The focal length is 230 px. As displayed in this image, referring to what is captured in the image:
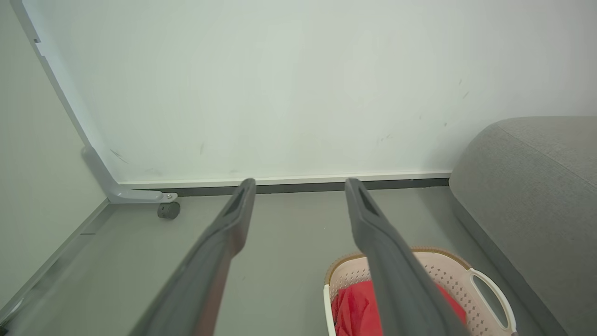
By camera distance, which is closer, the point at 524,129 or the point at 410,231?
the point at 524,129

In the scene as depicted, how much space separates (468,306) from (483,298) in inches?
1.43

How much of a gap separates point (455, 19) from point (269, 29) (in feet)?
1.480

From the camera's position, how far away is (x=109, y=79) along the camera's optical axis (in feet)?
1.770

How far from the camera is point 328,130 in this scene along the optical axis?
682mm

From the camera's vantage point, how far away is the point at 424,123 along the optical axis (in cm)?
68.9

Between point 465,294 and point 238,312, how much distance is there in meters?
0.467

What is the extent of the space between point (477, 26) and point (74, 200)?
110.9 centimetres

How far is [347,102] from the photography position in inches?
24.95

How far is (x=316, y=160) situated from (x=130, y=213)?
62.5 centimetres

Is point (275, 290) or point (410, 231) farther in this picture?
point (410, 231)

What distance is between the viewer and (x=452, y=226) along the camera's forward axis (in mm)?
681

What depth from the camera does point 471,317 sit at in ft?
1.339

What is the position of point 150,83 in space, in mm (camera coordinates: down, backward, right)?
(-242, -557, -380)

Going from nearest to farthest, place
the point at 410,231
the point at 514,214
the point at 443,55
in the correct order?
the point at 514,214, the point at 443,55, the point at 410,231

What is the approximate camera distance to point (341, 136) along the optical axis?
2.290 ft

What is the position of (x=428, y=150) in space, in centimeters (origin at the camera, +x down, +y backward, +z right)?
(-9.4, -75.2, 43.1)

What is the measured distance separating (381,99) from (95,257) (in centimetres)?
90.1

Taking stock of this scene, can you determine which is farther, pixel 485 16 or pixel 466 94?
pixel 466 94

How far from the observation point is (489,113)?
68.4 centimetres

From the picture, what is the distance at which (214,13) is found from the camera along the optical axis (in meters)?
0.487

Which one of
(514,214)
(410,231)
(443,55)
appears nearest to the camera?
(514,214)

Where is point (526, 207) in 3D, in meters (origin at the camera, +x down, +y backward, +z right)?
(0.060, -0.443, 0.465)
